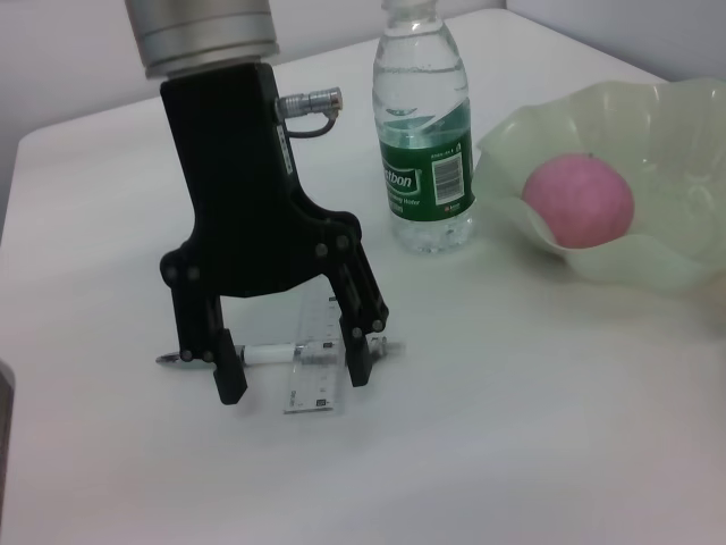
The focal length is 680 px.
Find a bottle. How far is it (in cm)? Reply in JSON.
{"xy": [424, 134], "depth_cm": 41.5}
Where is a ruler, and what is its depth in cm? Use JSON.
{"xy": [318, 367], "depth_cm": 39.5}
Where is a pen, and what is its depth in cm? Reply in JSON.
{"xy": [269, 352], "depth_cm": 40.2}
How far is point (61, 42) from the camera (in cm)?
73.4
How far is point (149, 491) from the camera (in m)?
0.343
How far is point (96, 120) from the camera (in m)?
0.762
